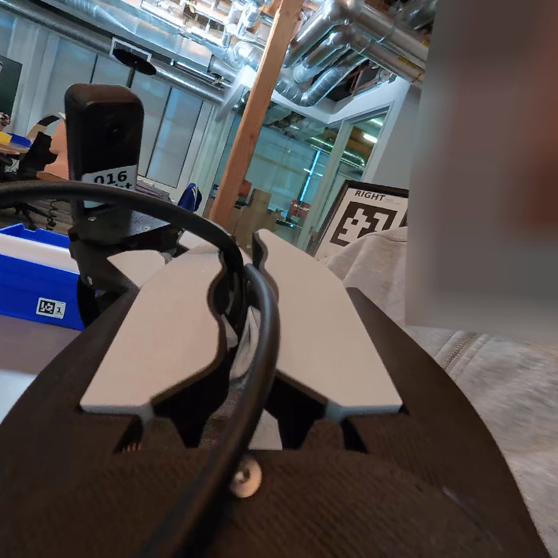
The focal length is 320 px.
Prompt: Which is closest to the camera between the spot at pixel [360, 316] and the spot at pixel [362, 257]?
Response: The spot at pixel [360, 316].

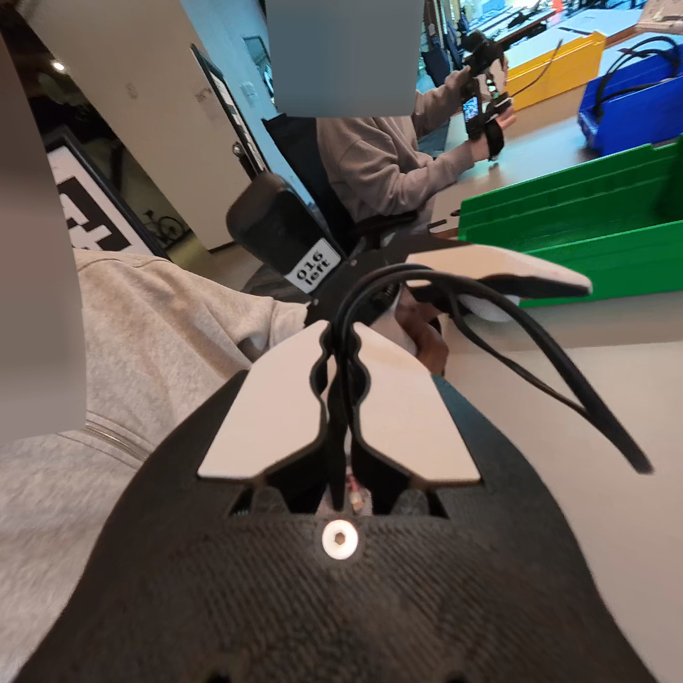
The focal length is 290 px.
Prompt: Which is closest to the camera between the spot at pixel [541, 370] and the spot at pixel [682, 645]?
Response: The spot at pixel [682, 645].

